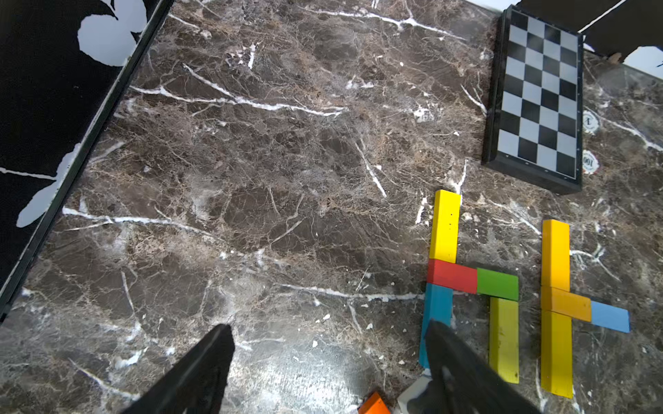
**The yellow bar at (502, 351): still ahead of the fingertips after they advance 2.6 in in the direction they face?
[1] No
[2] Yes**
2

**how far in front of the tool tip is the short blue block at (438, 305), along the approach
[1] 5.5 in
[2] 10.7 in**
1

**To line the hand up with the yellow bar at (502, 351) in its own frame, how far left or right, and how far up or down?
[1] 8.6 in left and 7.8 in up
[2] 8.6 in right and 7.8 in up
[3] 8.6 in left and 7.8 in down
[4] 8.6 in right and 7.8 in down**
4

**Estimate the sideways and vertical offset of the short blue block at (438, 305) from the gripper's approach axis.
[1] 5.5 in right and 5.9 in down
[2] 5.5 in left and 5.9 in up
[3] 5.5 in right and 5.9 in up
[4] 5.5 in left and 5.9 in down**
1

